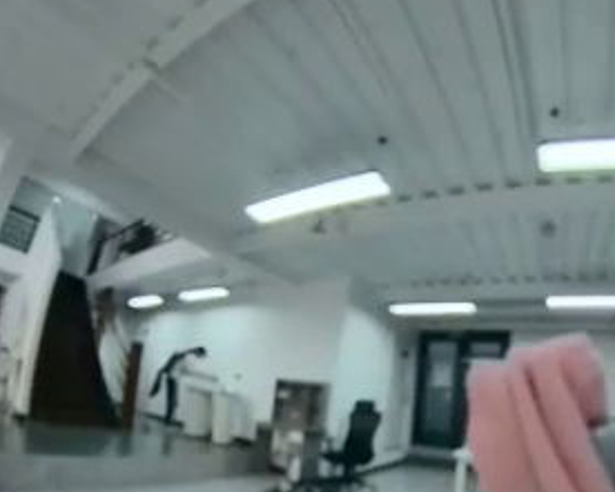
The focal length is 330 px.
Depth difference? the surface at [221, 355] vs. the surface at [246, 448]. [meters] Digits only.
1.50
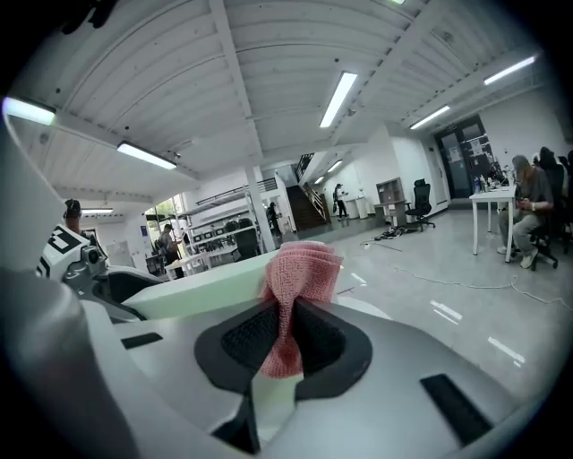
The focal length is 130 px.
Depth difference? the surface at [178, 187] vs. the surface at [274, 130]. [meters] Digits only.
0.69
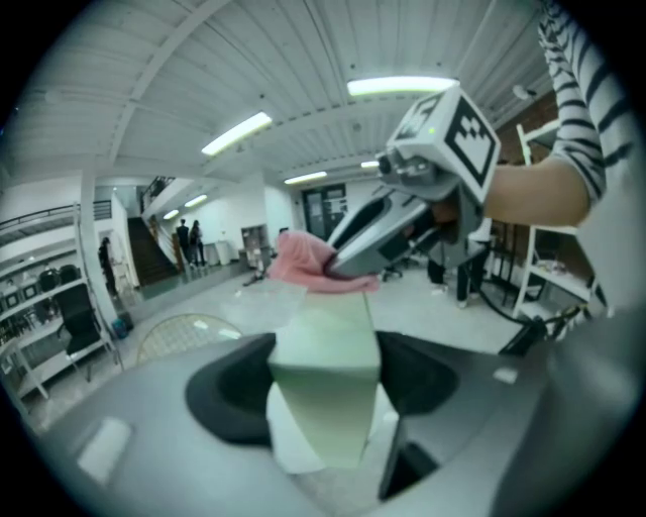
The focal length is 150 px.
Depth difference? the surface at [259, 239] vs. the surface at [323, 284]. [meters] Digits only.
3.68
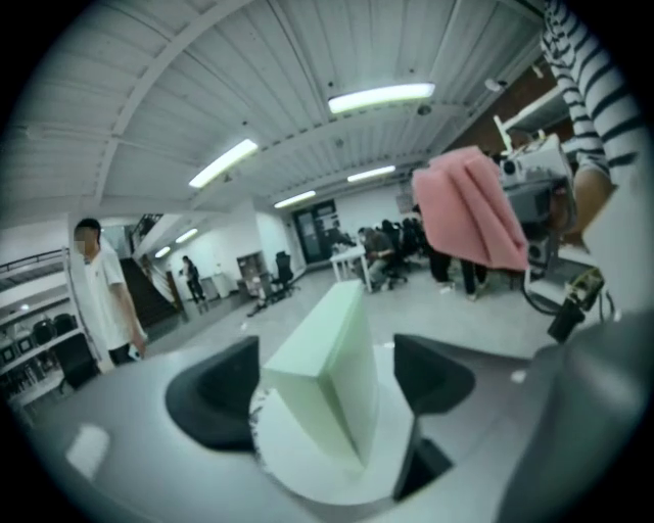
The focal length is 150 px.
Depth difference? the surface at [308, 247] vs. the surface at [280, 138]. [meters] Digits only.
3.24
